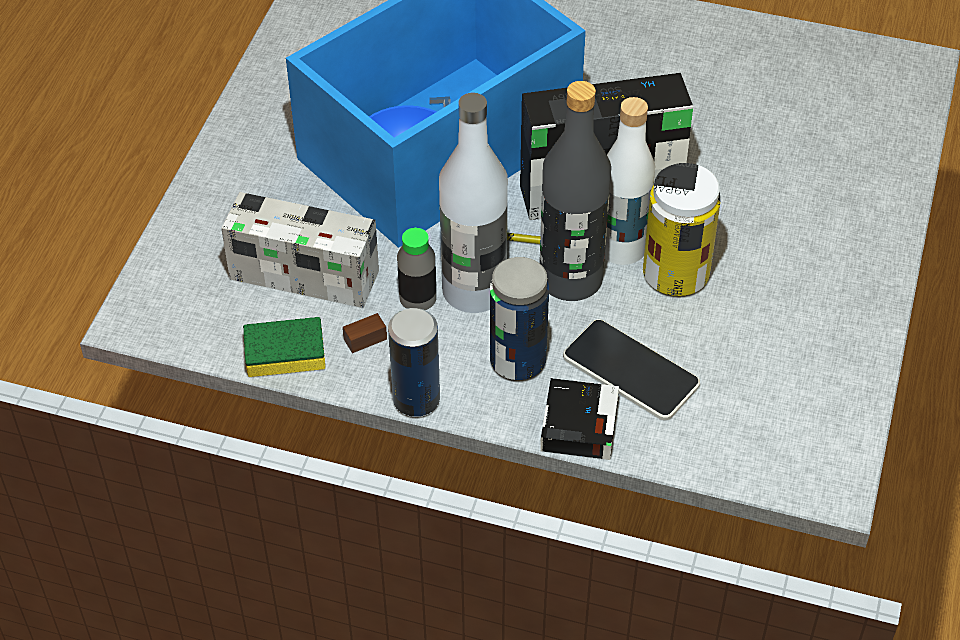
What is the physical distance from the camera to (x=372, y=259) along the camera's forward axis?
2081mm

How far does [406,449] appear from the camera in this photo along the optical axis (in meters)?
2.886

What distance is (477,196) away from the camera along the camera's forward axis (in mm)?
1936

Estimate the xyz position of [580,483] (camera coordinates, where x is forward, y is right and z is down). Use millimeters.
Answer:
(2843, 160, 261)

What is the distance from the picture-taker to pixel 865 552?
9.054ft

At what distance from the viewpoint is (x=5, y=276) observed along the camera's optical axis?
3.125 metres

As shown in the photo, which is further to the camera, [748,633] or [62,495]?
[62,495]

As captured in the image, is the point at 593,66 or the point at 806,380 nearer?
the point at 806,380

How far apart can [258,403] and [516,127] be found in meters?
0.956

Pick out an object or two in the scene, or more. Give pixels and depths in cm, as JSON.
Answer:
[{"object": "bottle", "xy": [416, 270], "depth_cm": 202.9}, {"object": "box", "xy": [579, 419], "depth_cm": 195.1}]

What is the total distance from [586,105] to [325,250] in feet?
1.160

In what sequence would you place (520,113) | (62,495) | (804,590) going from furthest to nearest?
(520,113) > (62,495) > (804,590)

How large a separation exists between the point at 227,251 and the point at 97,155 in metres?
1.324

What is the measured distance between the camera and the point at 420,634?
161.6 centimetres

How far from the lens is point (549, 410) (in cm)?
195.9

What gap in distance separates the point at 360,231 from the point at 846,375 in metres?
0.577

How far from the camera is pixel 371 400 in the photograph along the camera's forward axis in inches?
78.85

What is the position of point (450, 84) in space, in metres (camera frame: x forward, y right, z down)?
(2.326, -0.038, -0.307)
